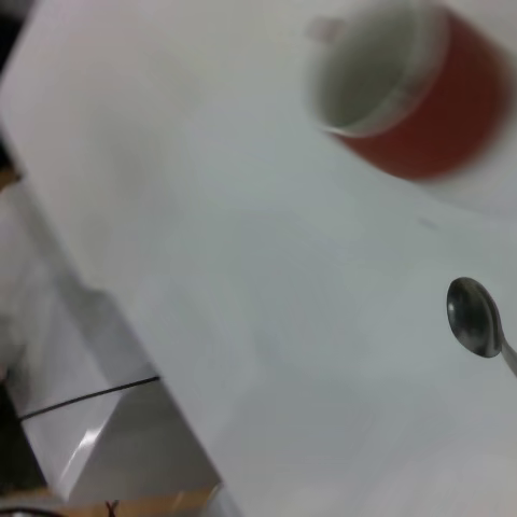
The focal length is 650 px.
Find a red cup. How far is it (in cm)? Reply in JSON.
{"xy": [413, 86], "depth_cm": 31.7}
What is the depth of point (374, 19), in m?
0.344
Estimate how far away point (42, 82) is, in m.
0.796
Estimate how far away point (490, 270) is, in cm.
37.1
